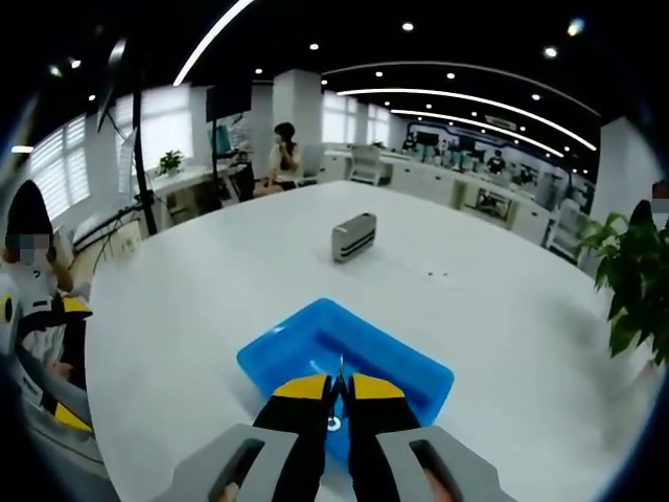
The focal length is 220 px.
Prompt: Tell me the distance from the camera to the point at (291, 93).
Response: 301.8 cm

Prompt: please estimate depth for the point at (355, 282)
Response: 36.4 cm

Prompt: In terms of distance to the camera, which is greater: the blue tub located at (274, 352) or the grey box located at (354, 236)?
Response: the grey box

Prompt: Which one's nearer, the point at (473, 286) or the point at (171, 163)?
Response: the point at (473, 286)

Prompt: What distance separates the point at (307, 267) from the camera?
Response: 39.7 cm

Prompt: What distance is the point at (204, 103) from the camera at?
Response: 281.0 cm

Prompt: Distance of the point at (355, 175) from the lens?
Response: 288.6 cm

